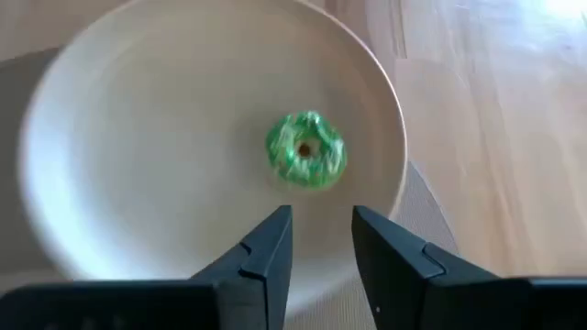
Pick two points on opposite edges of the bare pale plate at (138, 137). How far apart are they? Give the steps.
True size ≈ 18.2 cm
Edges: (29, 111), (404, 177)
Apparent size = √((404 - 29)² + (177 - 111)²) = 381 px
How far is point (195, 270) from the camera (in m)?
0.147
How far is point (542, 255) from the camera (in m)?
0.186
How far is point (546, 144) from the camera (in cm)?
21.4
